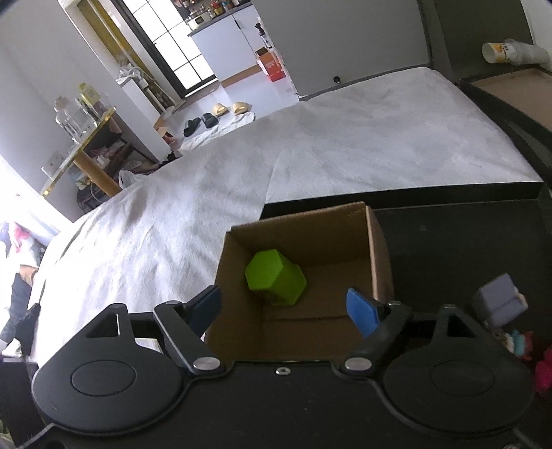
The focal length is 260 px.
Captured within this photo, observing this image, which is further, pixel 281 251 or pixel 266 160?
pixel 266 160

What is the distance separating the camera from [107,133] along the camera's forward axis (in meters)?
1.309

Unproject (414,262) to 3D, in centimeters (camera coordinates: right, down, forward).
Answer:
(14.7, 3.7, 25.9)

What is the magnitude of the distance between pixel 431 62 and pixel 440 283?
5.395 feet

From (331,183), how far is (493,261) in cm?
26.4

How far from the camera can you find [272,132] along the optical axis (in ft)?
1.818

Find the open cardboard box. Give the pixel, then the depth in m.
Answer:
(378,257), 0.175 m

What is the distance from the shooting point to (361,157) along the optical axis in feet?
1.301

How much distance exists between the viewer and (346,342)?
0.237 meters

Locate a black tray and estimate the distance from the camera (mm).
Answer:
(449, 249), 247 mm

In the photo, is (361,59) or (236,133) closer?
(236,133)

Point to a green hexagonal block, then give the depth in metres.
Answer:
[276, 277], 0.251 metres

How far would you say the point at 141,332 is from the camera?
81 mm

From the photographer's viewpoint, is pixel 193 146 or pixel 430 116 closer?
pixel 430 116

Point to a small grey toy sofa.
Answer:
[500, 304]

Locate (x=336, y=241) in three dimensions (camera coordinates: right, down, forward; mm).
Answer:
(54, 12, 258)

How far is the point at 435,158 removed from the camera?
1.070ft

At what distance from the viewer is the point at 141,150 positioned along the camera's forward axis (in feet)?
5.285

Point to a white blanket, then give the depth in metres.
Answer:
(345, 152), 0.418 metres

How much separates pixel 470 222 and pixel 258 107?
1786mm

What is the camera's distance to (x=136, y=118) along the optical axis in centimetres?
156.7

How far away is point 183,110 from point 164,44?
101.0 cm
